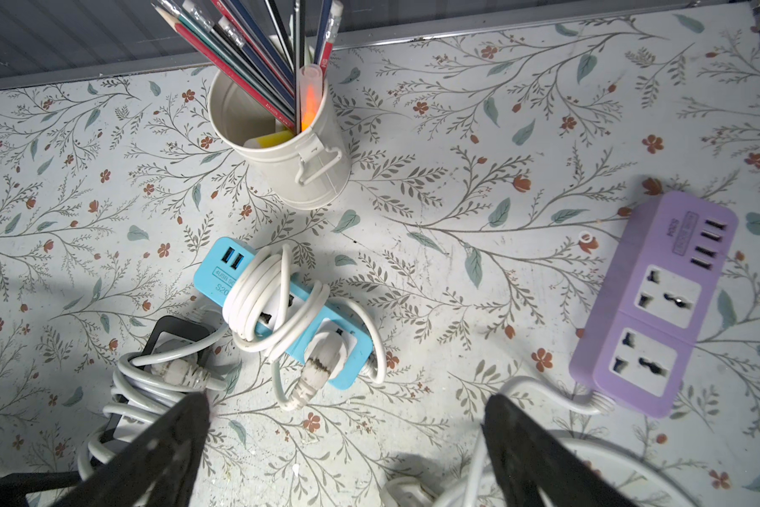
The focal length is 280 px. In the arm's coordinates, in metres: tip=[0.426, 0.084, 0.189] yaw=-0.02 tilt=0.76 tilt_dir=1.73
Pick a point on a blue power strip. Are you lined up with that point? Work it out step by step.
Blue power strip: pixel (214, 273)
Going straight down, the gripper lands at: (379, 367)
Offset right in the picture ≈ -0.133 m
Offset up in the picture ≈ 0.069 m
Picture right, in the arm's axes = (cos(yaw), sin(yaw)) = (cos(-0.02), sin(-0.02)) = (1.000, -0.020)
Picture up, in the arm's axes = (-sin(yaw), cos(yaw)) = (0.020, 1.000)
Move = offset right × picture right + offset up × picture up = -0.133 × (1.000, -0.020) + 0.069 × (0.020, 1.000) = (-0.132, 0.072) m
Target = tip + move = (0.426, 0.084) + (-0.132, 0.072) = (0.294, 0.156) m
Length of the move = √((-0.132)² + 0.072²) = 0.150 m
Lined up (within 0.02 m)? 0.150 ≥ 0.02, so no
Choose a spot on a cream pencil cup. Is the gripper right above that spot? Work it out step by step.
Cream pencil cup: pixel (297, 166)
Going straight down, the gripper lands at: (379, 367)
Offset right in the picture ≈ -0.056 m
Offset up in the picture ≈ 0.140 m
Picture right, in the arm's axes = (cos(yaw), sin(yaw)) = (cos(-0.02), sin(-0.02)) = (1.000, -0.020)
Picture up, in the arm's axes = (-sin(yaw), cos(yaw)) = (0.020, 1.000)
Move = offset right × picture right + offset up × picture up = -0.056 × (1.000, -0.020) + 0.140 × (0.020, 1.000) = (-0.053, 0.141) m
Target = tip + move = (0.426, 0.084) + (-0.053, 0.141) = (0.373, 0.225) m
Length of the move = √((-0.053)² + 0.141²) = 0.151 m
Lined up (within 0.02 m)? 0.151 ≥ 0.02, so no
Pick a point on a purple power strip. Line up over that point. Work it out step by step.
Purple power strip: pixel (658, 306)
Going straight down, the gripper lands at: (379, 367)
Offset right in the picture ≈ 0.207 m
Offset up in the picture ≈ 0.044 m
Picture right, in the arm's axes = (cos(yaw), sin(yaw)) = (cos(-0.02), sin(-0.02)) = (1.000, -0.020)
Picture up, in the arm's axes = (-sin(yaw), cos(yaw)) = (0.020, 1.000)
Move = offset right × picture right + offset up × picture up = 0.207 × (1.000, -0.020) + 0.044 × (0.020, 1.000) = (0.208, 0.040) m
Target = tip + move = (0.426, 0.084) + (0.208, 0.040) = (0.634, 0.124) m
Length of the move = √(0.208² + 0.040²) = 0.212 m
Lined up before the move (within 0.02 m)? 0.212 ≥ 0.02, so no
